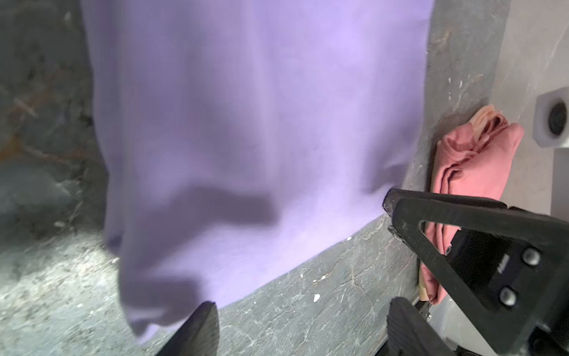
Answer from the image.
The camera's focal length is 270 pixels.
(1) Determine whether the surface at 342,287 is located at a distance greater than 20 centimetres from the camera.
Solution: yep
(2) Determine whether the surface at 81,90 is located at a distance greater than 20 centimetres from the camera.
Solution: nope
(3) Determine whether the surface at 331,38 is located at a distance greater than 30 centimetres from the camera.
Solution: nope
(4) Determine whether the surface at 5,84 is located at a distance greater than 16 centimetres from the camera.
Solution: nope
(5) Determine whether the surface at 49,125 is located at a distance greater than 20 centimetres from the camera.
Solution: nope
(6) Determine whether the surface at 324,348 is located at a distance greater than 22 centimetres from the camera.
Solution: yep
